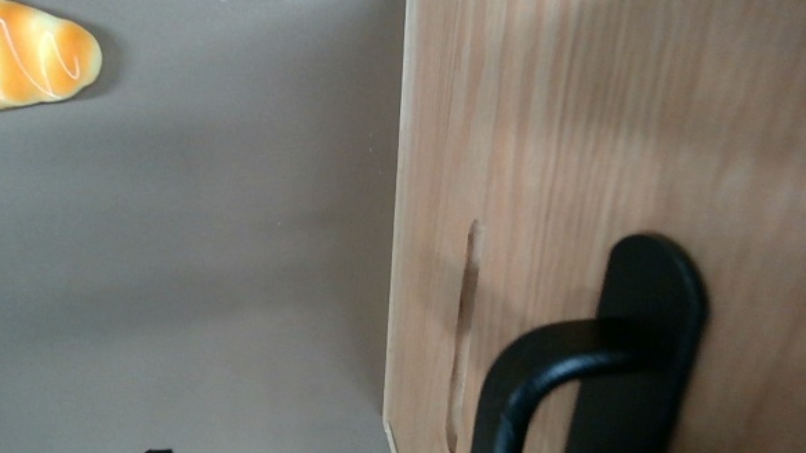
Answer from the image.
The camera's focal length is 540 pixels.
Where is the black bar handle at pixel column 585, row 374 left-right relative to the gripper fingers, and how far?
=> Approximately 2.3 inches right.
